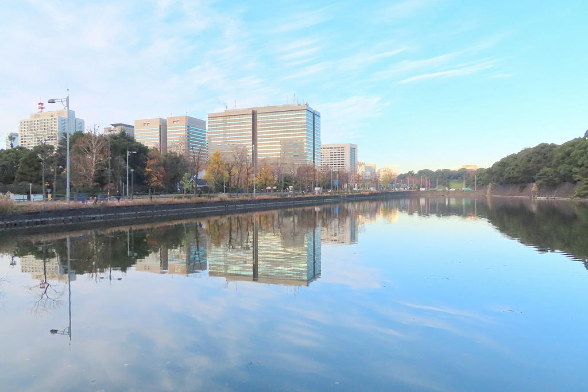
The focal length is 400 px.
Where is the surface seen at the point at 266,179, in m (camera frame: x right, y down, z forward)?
(-4.83, -2.95, 70.75)

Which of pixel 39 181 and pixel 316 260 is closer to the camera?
pixel 316 260

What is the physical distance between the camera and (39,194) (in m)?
40.0

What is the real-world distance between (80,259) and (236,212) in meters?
26.3

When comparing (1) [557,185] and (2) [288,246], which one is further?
(1) [557,185]

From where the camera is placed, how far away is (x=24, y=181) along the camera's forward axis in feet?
150

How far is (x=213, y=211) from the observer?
1474 inches

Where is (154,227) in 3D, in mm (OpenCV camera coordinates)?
(-8029, 1821, 23016)

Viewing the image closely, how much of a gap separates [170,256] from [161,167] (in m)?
45.8

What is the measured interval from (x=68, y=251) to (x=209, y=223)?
40.6 feet

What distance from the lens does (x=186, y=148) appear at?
72938mm

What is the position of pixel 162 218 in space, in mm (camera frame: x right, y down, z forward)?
(-9785, 1663, 29641)

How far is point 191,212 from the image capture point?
3516 centimetres

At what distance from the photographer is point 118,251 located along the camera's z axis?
14.6 metres

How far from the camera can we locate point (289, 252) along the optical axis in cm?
1455

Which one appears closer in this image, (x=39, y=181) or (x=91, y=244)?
(x=91, y=244)

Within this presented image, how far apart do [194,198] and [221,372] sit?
119 ft

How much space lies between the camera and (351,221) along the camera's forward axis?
94.4ft

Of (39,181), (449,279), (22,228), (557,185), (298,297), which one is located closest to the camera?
(298,297)

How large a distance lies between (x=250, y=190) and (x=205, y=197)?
102ft

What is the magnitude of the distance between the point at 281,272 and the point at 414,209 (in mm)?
37385

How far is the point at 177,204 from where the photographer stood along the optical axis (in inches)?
1351

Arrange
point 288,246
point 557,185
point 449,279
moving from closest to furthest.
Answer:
point 449,279
point 288,246
point 557,185
